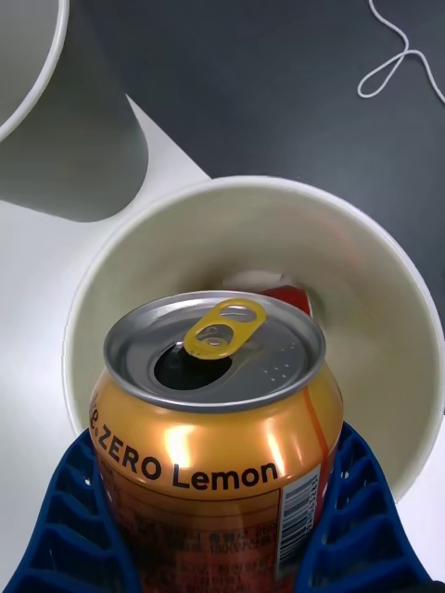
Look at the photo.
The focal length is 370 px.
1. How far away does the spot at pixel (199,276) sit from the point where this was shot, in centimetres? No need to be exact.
35 centimetres
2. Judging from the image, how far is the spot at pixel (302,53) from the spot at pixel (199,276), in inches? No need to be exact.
15 inches
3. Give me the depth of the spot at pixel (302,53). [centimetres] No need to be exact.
51 centimetres
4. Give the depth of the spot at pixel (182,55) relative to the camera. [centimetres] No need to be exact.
52 centimetres
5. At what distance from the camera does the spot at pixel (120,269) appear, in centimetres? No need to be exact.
24 centimetres
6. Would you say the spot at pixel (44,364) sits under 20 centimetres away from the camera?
No
